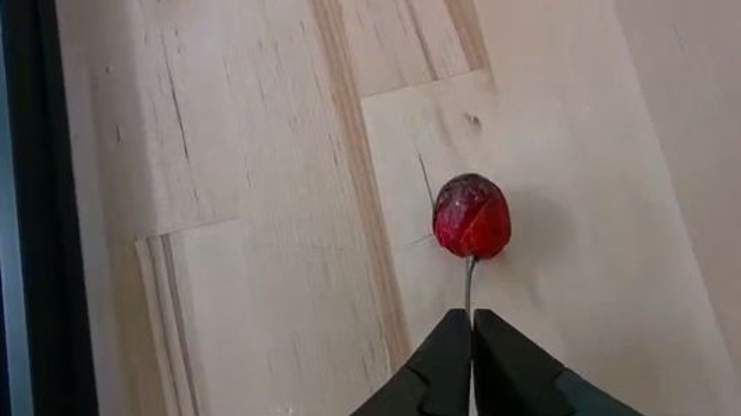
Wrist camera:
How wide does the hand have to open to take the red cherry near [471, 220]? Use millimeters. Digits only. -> 20
